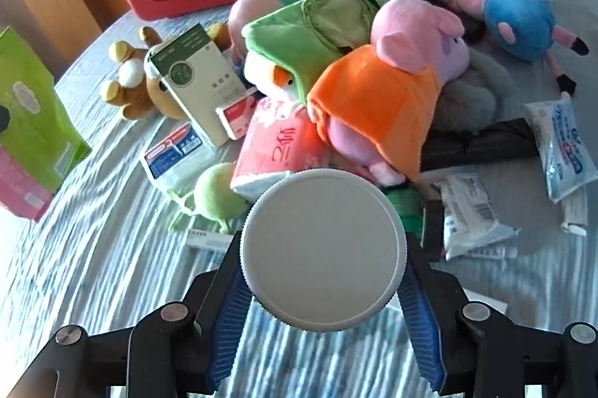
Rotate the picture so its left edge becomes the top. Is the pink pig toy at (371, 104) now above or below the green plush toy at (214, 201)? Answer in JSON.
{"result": "below"}

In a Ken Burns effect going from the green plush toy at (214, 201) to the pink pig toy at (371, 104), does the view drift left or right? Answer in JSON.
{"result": "right"}

